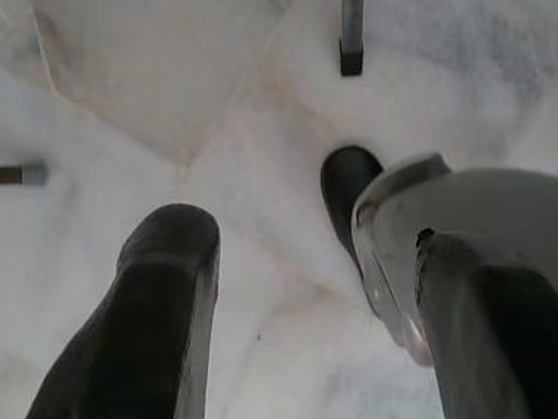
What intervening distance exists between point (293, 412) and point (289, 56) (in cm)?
38.8

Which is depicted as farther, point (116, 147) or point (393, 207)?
point (116, 147)

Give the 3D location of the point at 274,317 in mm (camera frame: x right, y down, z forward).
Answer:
(-5, 117, 657)

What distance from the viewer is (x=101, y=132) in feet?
2.092

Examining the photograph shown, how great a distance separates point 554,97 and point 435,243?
58.5 cm

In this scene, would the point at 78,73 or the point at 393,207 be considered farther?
the point at 78,73

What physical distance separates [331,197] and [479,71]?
0.656 ft

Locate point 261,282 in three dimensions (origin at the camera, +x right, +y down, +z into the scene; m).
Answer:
(-0.019, 0.078, 0.652)

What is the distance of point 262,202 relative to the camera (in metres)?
0.638

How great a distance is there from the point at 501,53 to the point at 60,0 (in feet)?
1.531

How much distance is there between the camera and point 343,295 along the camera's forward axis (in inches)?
25.61

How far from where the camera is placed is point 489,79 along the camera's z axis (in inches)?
24.13

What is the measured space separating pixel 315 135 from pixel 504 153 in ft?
0.642

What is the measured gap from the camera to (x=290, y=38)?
2.022ft

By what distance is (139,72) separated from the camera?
62.8 centimetres

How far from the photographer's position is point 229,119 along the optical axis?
2.064 ft

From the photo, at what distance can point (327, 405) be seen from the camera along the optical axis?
668 mm

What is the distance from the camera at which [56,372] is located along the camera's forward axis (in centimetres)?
6.9

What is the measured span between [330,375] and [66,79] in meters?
0.431

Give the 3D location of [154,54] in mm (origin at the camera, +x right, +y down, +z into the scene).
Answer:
(-132, -164, 625)

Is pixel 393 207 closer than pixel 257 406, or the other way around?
pixel 393 207
